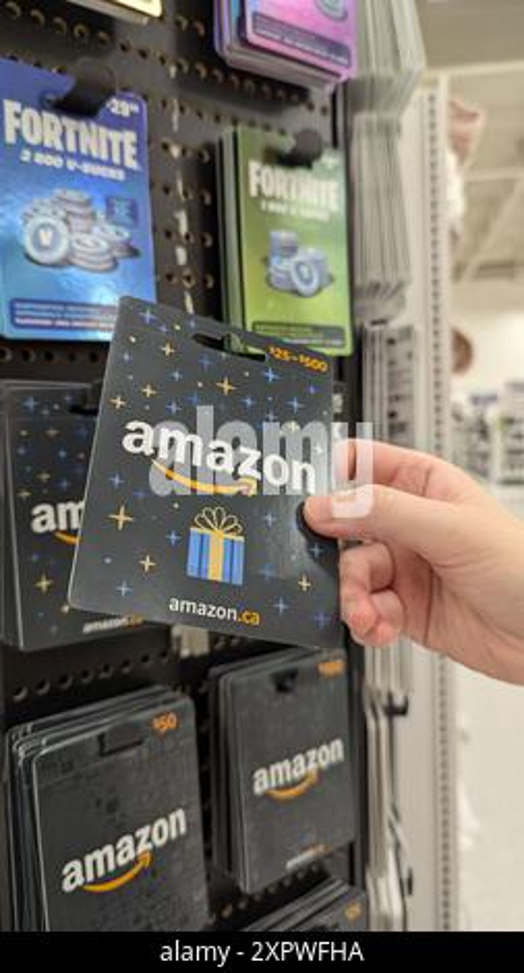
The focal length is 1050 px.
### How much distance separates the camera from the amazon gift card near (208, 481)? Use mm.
436 mm

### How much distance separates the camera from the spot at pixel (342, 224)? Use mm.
584 mm

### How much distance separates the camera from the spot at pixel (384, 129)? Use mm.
610 mm

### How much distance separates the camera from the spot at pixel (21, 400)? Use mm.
467 mm

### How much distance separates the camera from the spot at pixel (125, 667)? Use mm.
541 mm

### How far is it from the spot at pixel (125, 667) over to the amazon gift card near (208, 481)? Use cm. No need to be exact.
15 cm

